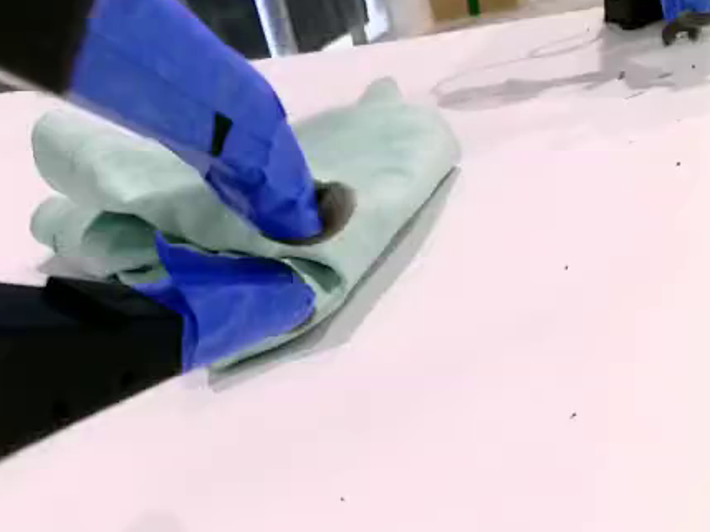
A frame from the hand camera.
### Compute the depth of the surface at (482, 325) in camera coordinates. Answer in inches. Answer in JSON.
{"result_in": 7.9}

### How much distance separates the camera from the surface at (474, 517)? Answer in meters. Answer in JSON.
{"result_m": 0.136}

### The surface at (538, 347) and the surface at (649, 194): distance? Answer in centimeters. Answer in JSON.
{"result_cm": 10.3}

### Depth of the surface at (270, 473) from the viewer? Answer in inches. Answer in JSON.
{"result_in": 6.4}

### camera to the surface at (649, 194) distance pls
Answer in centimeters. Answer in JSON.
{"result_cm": 25.5}

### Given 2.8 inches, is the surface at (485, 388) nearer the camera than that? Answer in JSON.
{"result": false}

